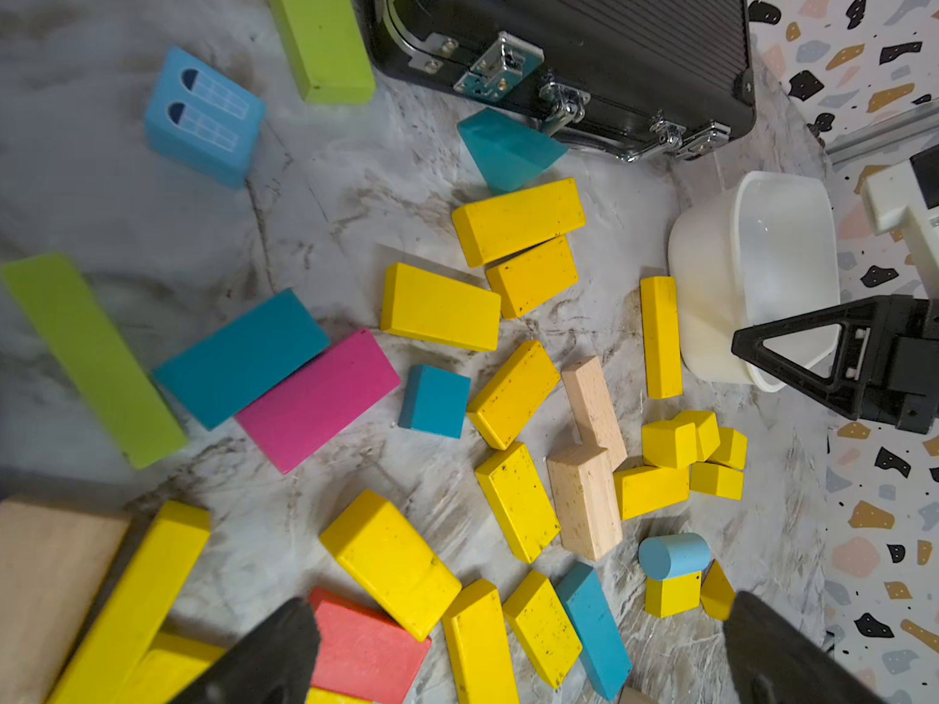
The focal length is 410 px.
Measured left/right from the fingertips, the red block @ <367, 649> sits 67 mm left.
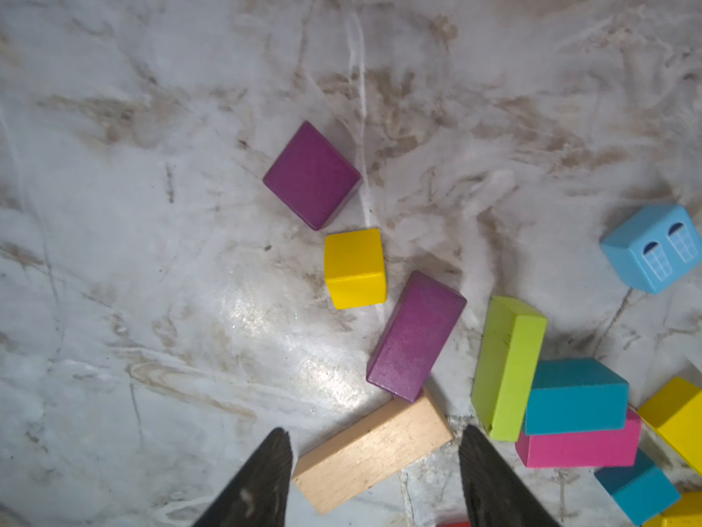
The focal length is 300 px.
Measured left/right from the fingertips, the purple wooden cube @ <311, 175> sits 26 mm left.
